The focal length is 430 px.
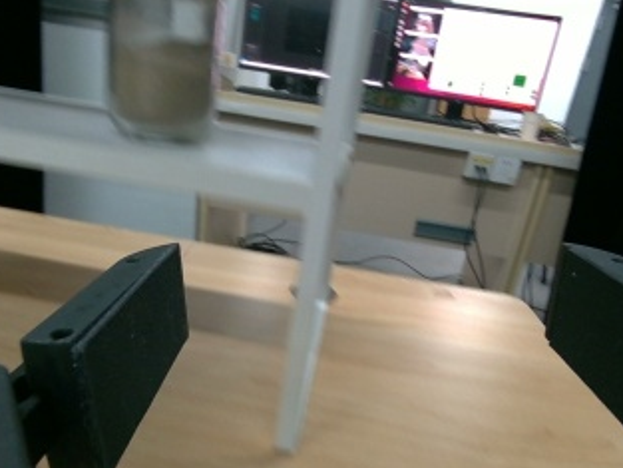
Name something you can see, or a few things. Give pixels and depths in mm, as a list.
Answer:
- lit monitor (476, 56): 1604 mm

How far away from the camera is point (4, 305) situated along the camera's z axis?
0.307m

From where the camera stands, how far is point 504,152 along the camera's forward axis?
4.386 feet

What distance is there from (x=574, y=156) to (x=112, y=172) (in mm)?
1465

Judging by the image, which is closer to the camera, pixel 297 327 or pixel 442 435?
pixel 297 327

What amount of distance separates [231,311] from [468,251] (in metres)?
1.286

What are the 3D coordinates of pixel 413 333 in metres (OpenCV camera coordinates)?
(0.082, 0.080, 0.344)

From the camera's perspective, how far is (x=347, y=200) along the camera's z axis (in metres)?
1.460

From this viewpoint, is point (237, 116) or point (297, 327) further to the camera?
point (237, 116)

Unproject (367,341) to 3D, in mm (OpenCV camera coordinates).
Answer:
(42, 81, 323)

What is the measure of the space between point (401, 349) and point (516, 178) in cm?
123.0

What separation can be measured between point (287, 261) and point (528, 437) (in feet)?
0.900

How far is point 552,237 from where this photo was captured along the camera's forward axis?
142.9 centimetres

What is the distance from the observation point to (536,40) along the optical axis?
154.6 cm

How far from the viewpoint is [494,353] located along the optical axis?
1.086 ft

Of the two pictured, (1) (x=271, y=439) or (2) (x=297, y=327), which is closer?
(2) (x=297, y=327)

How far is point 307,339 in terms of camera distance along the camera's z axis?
185 mm

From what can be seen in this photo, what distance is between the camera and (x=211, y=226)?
5.301 ft
